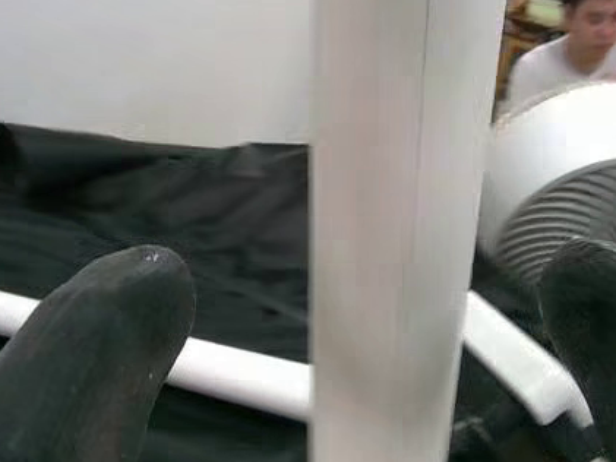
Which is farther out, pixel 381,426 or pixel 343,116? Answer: Pixel 381,426.
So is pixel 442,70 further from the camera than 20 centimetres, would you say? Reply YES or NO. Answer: NO.
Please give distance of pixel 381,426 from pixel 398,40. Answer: 6.5 centimetres.
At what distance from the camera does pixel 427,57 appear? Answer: 7.7 centimetres.
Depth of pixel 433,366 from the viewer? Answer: 9.8 centimetres.
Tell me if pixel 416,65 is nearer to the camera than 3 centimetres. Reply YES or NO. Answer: NO.
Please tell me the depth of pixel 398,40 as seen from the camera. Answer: 7.6 centimetres.
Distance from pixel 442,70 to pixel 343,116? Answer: 1.5 centimetres.
